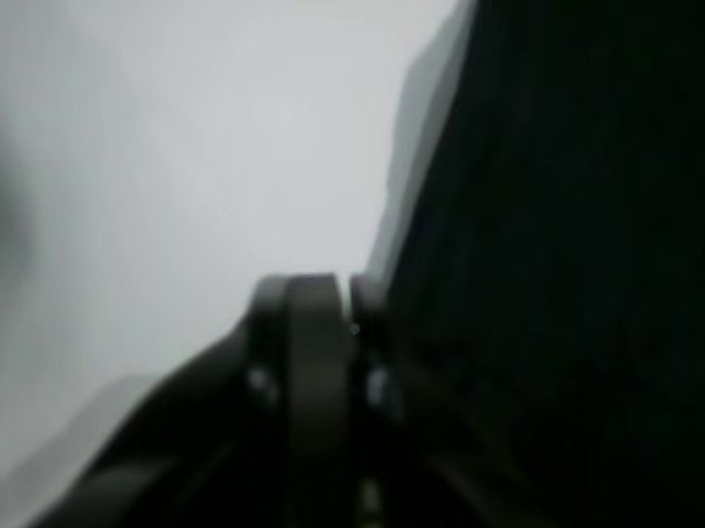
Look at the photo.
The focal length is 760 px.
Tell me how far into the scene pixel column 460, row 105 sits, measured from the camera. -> Around 0.203 m.
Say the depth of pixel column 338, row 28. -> Around 0.210 m.
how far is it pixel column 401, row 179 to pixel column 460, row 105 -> Around 0.024 m.
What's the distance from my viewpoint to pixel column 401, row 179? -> Around 0.202 m.
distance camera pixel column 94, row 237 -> Around 0.205 m.
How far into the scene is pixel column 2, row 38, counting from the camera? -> Around 0.213 m.
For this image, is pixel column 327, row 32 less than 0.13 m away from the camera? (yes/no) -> No.
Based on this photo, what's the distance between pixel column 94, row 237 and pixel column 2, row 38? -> Around 0.063 m.
